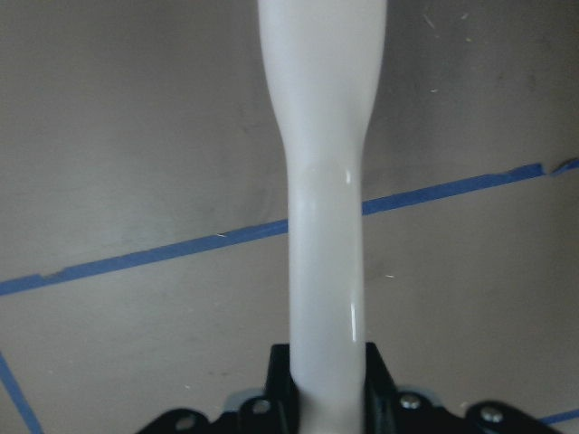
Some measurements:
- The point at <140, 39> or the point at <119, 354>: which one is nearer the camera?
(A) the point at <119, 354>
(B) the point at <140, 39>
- (B) the point at <140, 39>
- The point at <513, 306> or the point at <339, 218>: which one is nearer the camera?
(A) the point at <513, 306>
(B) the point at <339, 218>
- (B) the point at <339, 218>
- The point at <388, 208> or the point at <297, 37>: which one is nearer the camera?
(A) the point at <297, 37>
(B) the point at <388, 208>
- (A) the point at <297, 37>
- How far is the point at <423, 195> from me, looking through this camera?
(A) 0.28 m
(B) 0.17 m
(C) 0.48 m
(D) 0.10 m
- (A) 0.28 m
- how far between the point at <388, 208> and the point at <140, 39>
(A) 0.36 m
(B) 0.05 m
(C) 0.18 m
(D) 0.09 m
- (C) 0.18 m
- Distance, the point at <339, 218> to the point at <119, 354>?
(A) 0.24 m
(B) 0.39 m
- (A) 0.24 m
